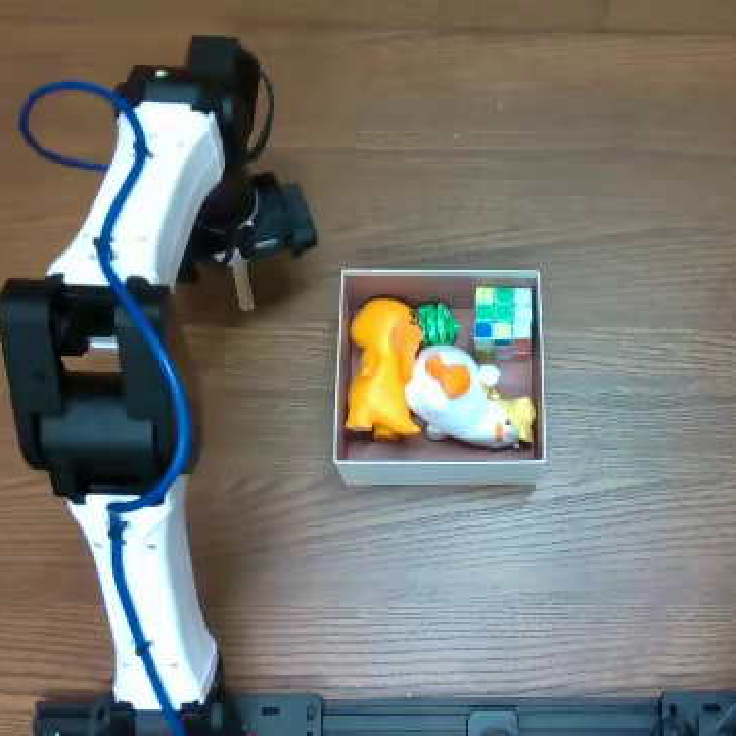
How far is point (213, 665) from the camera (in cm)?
70.1
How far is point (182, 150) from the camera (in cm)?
61.6
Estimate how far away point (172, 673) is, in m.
0.65
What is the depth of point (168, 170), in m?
0.60
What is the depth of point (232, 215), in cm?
78.4
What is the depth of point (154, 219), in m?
0.57
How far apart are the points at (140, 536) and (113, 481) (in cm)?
3.8
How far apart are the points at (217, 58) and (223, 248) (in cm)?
16.3
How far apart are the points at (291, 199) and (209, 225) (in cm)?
9.7
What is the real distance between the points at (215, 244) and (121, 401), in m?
0.30
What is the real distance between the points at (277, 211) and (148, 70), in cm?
19.2
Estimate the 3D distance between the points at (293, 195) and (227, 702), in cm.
44.8
